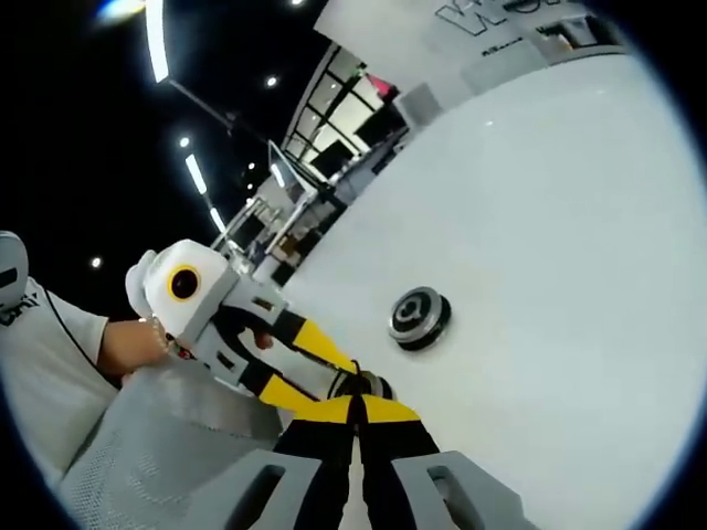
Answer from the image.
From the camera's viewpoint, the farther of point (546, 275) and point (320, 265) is point (320, 265).
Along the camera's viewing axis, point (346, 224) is 23 in out.
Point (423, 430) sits 3 in from the camera.
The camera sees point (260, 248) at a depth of 150 in.
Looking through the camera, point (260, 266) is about 147 in away.
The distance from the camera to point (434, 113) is 54 in.
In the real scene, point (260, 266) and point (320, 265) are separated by 143 in, point to point.
